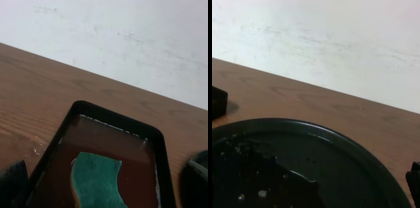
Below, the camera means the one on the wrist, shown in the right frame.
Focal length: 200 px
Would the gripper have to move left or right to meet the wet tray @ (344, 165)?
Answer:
right
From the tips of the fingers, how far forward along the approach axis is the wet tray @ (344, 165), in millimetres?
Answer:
around 200 millimetres
